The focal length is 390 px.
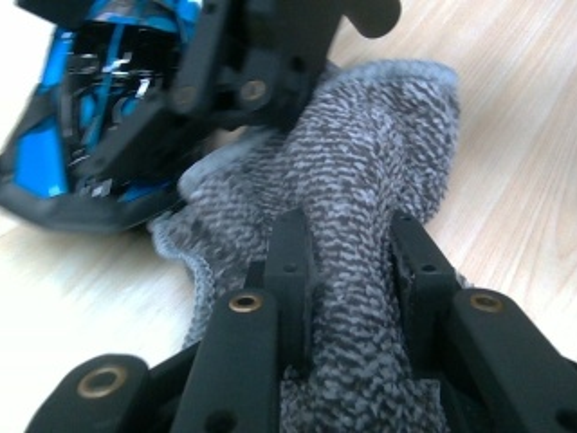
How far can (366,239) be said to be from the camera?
7.5 centimetres

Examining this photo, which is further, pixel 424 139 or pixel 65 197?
pixel 65 197

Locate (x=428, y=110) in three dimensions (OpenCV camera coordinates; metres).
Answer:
(0.037, -0.028, 0.101)

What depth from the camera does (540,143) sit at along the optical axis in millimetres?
212

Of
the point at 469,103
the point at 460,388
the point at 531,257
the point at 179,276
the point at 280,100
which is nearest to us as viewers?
the point at 460,388

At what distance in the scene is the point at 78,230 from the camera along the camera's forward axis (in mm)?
130

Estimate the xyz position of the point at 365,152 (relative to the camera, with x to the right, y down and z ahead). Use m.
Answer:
(0.017, -0.014, 0.086)

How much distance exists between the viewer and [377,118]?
0.310 ft

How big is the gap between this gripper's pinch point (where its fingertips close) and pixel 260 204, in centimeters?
2.6

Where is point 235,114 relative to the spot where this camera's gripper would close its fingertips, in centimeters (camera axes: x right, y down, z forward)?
(-3.0, -3.7, 0.1)

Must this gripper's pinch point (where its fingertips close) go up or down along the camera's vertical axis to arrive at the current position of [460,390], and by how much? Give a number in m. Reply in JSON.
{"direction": "down", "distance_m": 0.020}

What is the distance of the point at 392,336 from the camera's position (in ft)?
0.218

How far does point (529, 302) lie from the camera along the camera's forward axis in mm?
172

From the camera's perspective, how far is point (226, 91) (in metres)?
0.114

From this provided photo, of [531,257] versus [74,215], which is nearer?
[74,215]

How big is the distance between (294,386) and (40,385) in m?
0.116

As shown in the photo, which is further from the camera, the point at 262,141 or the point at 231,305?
the point at 262,141

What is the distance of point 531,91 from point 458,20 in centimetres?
6.4

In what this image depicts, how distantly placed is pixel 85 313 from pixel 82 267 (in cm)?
1.8

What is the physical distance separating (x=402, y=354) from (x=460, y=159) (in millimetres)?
159

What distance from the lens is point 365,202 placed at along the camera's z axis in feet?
0.259

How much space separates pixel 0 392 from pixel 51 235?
0.186 feet

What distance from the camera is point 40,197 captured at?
131 mm

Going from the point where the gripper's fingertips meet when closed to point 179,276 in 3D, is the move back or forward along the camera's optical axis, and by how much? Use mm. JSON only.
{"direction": "forward", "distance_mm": 45}

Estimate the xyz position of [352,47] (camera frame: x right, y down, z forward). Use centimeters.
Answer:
(3.7, -9.6, 22.2)

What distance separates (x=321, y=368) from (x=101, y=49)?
0.151 meters

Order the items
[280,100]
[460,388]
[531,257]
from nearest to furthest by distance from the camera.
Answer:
[460,388] < [280,100] < [531,257]
